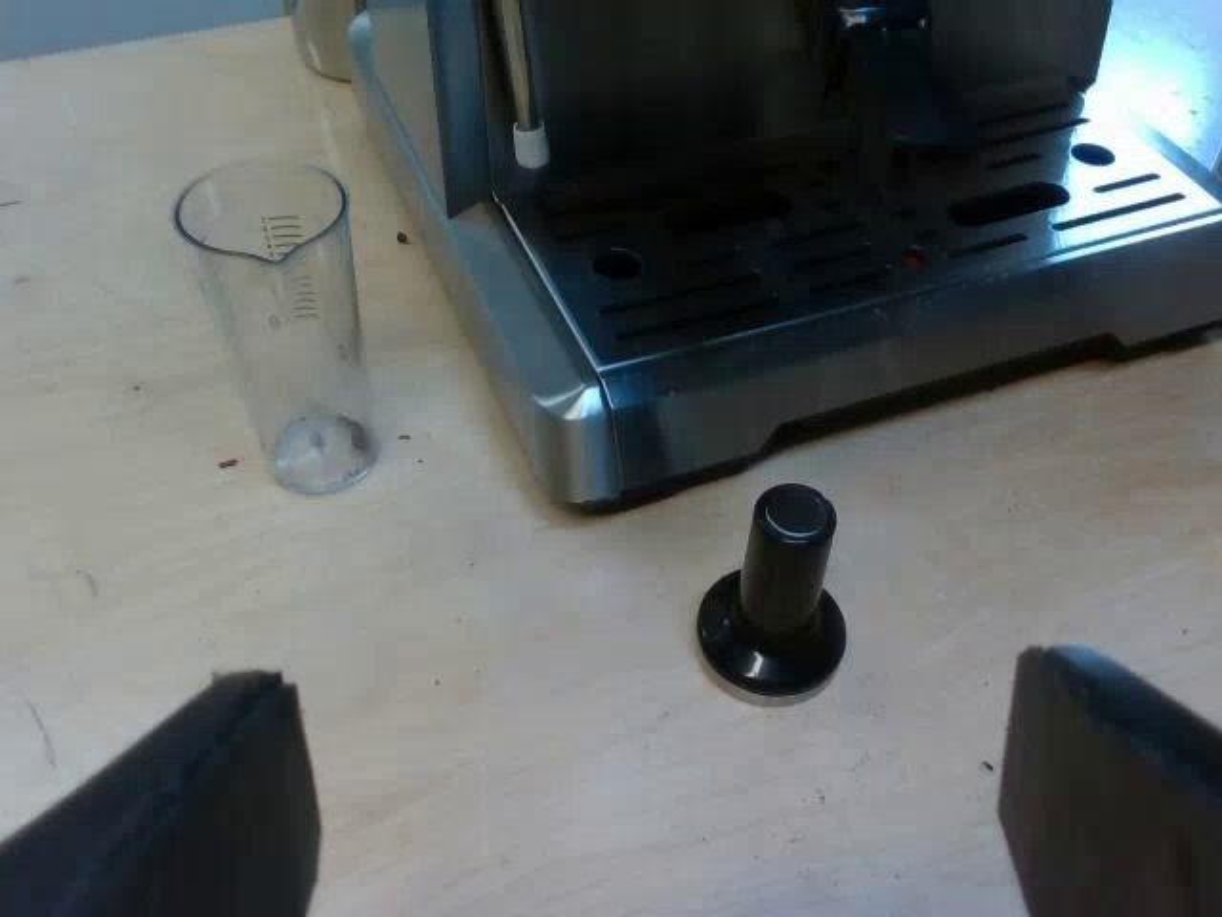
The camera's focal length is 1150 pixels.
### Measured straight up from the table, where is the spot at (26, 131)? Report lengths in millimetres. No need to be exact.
0 mm.

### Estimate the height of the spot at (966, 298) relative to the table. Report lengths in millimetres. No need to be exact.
53 mm.

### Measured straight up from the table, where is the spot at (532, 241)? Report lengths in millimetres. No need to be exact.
57 mm.

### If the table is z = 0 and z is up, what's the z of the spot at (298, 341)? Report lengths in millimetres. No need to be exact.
75 mm.

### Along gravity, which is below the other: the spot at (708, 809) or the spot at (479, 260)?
The spot at (708, 809).

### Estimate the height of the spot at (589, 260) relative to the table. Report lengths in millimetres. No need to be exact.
57 mm.

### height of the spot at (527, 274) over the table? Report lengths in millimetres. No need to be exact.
54 mm.

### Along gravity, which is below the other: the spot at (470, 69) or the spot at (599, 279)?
The spot at (599, 279).

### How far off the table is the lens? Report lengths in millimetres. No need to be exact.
323 mm.

